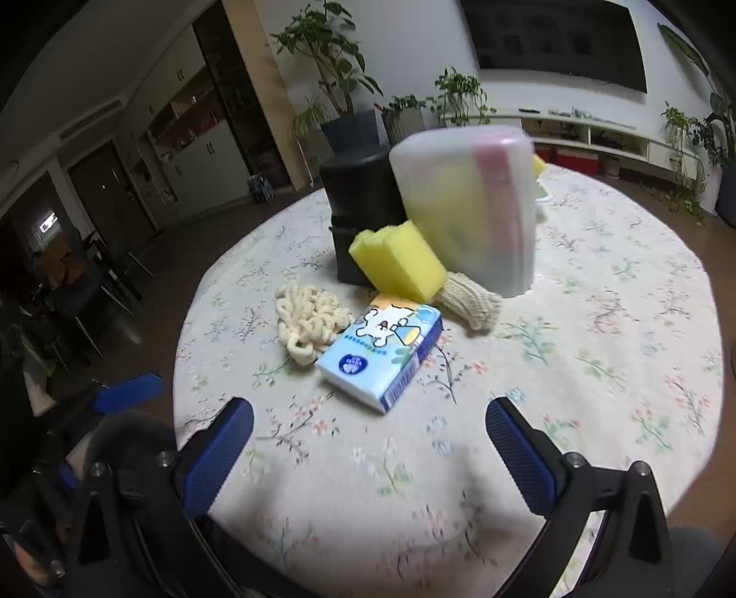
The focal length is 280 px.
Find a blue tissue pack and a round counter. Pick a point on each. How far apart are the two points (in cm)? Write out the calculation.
Blue tissue pack: pixel (382, 352), depth ~ 17.1 cm
Round counter: pixel (598, 322), depth ~ 16.4 cm
Offset across the image ~ 16.9 cm
Depth offset = 17.1 - 16.4 = 0.7 cm
Total distance = sqrt(offset across the image**2 + depth offset**2) = sqrt(16.9**2 + 0.7**2) = 16.9 cm
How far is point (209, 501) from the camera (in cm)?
6.5
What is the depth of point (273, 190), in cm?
245.9
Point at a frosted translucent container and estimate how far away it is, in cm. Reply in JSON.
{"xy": [469, 207], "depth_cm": 17.3}
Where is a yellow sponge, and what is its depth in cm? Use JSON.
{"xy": [398, 262], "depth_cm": 18.0}
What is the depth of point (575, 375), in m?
0.14
